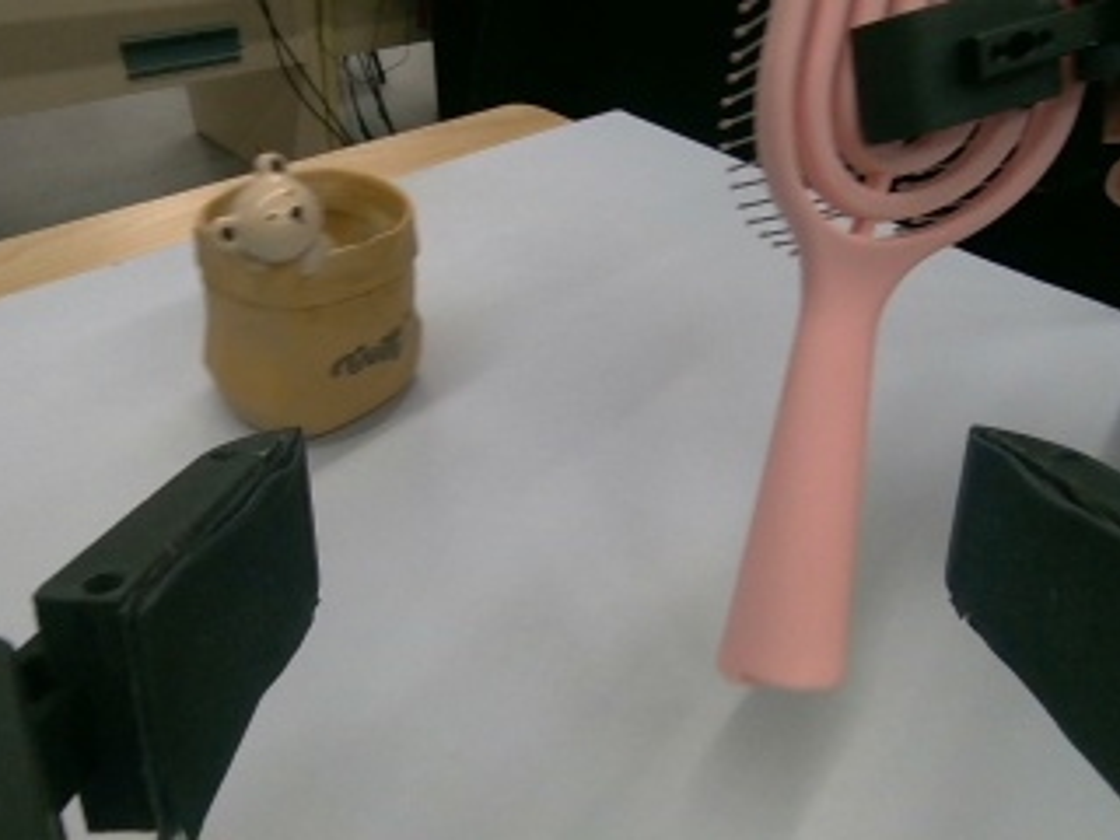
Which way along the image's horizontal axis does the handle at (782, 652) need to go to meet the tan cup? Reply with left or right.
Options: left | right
left
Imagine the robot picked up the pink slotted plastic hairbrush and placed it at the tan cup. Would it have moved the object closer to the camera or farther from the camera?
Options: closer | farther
farther
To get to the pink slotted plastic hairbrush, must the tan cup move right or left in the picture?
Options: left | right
right
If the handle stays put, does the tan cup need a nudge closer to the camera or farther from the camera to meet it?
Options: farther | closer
closer
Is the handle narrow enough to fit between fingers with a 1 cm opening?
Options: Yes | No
No
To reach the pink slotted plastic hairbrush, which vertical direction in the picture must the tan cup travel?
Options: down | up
up
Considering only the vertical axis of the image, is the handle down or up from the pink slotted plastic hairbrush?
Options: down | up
down
